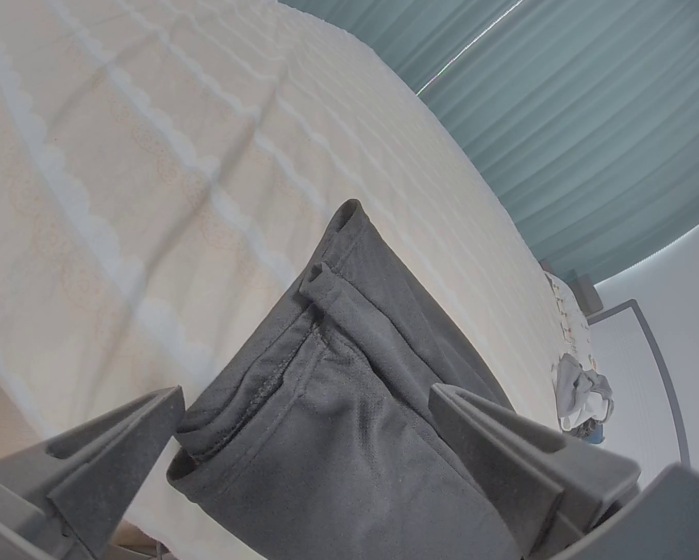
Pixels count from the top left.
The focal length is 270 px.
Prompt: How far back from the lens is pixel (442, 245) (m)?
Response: approx. 0.360 m

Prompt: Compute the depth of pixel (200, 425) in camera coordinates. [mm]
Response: approx. 93 mm

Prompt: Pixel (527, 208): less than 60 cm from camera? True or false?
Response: false

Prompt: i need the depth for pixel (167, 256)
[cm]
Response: approx. 11.1 cm

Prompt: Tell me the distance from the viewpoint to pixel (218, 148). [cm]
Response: approx. 15.5 cm

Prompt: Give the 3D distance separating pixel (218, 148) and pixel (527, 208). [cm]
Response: approx. 186.4 cm

